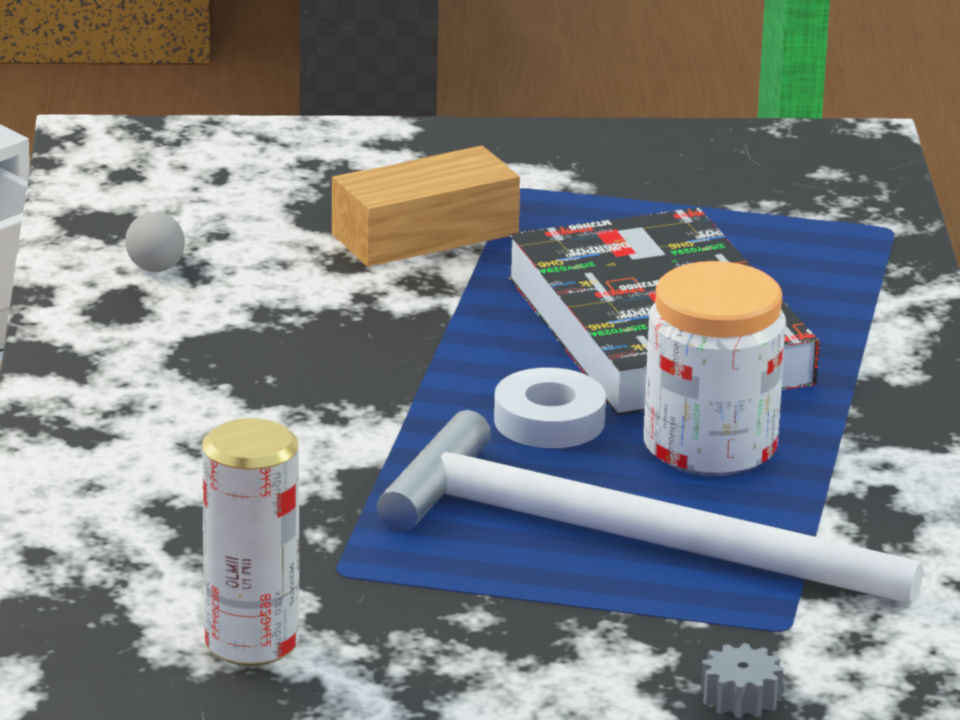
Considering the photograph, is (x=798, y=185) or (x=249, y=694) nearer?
(x=249, y=694)

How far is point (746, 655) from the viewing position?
7.332ft

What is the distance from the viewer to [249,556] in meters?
2.213

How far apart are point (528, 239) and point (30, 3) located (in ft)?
7.373

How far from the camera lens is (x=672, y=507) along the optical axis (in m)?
2.365

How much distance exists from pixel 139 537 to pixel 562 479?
0.830 feet

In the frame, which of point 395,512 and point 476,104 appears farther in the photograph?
point 476,104

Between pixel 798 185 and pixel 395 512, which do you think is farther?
pixel 798 185

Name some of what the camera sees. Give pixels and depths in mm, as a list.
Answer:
- block (425, 205): 2689 mm

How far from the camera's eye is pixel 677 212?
269.8 centimetres

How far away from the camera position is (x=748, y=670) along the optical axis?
7.287ft

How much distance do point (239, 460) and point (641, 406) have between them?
406 mm

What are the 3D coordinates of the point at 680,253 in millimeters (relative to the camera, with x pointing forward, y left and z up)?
(2644, -132, 70)

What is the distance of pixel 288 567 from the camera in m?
2.229

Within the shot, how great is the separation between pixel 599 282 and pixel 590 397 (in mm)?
132

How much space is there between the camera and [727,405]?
7.941ft

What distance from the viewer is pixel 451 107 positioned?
4.760 metres

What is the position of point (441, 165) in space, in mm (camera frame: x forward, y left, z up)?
(2729, 26, 132)
